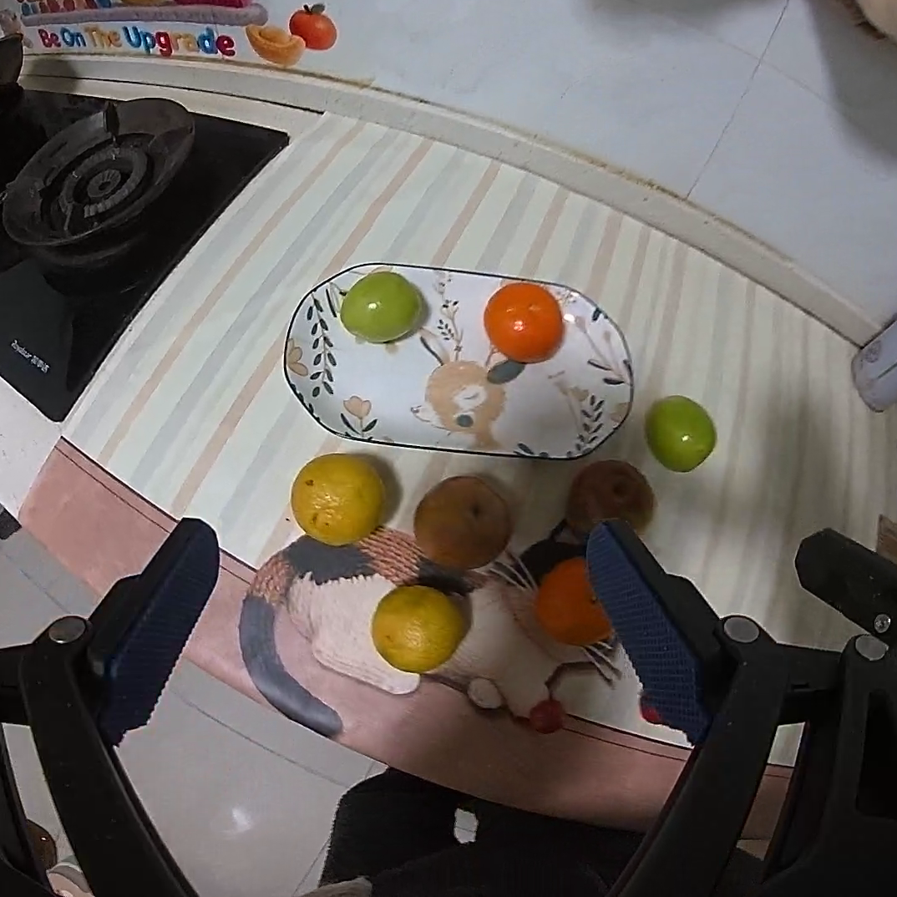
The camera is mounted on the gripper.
**Would it be wrong to deny that the yellow citrus fruit located at column 338, row 489 is to the left of the orange located at column 524, row 319, from the camera's perspective? Return JSON.**
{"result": "yes"}

**Keeping the yellow citrus fruit located at column 338, row 489 visible while masking the orange located at column 524, row 319, from which side of the image should a card slide in: left or right? Return JSON.**
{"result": "right"}

**If each object's y is its pixel distance from the top edge of the image, which is nearer zero, the yellow citrus fruit located at column 338, row 489 or the orange located at column 524, row 319? Return JSON.**
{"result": "the orange"}

